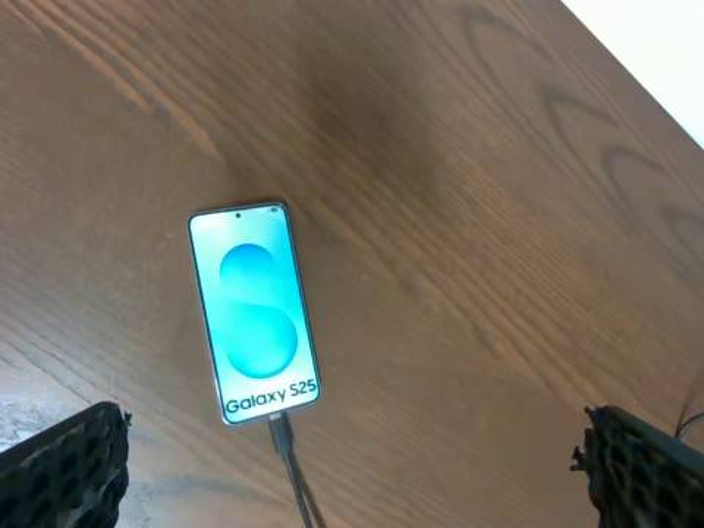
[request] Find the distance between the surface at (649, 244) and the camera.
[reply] 49.8 cm
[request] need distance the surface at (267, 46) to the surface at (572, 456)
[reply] 44.3 cm
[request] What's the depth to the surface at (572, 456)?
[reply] 43.7 cm
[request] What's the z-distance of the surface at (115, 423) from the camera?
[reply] 9.0 cm
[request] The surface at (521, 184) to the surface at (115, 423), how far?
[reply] 41.7 cm
